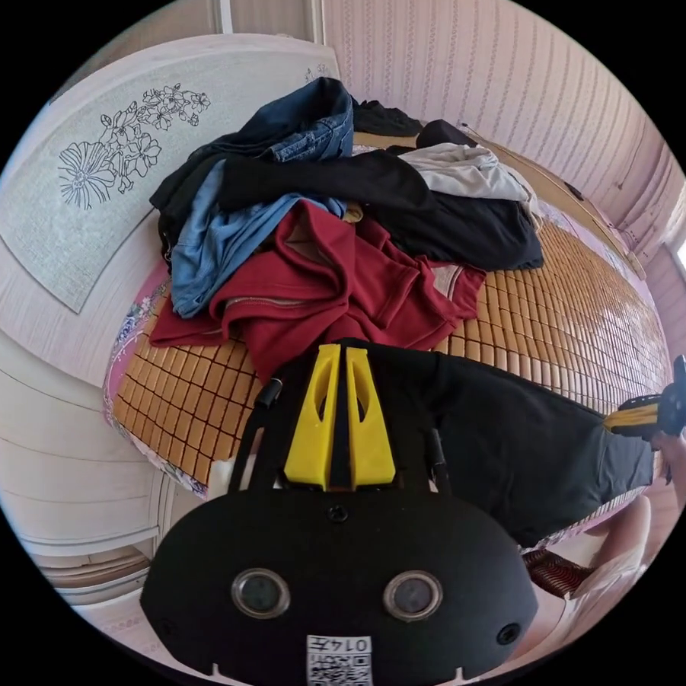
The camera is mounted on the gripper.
Q: Need to know the nearer one: pixel 272,229 or pixel 373,438. Format: JSON
A: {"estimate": "pixel 373,438"}
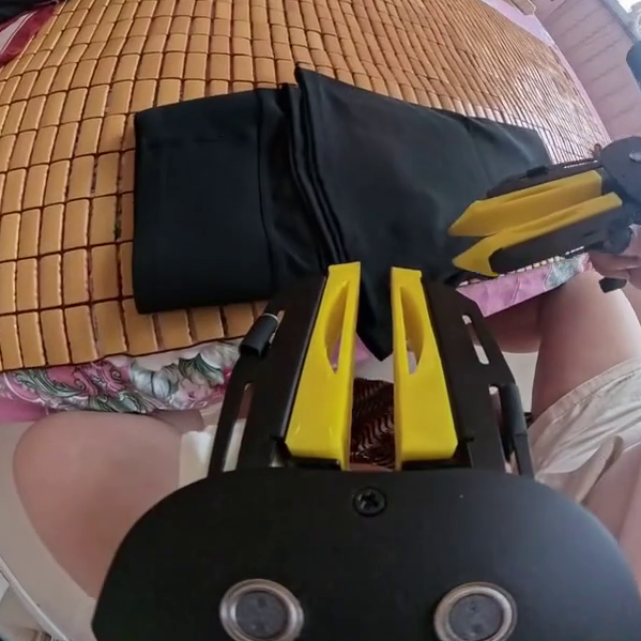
Q: Need to know the nearer one: pixel 611,45 or pixel 289,106. Format: JSON
A: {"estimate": "pixel 289,106"}
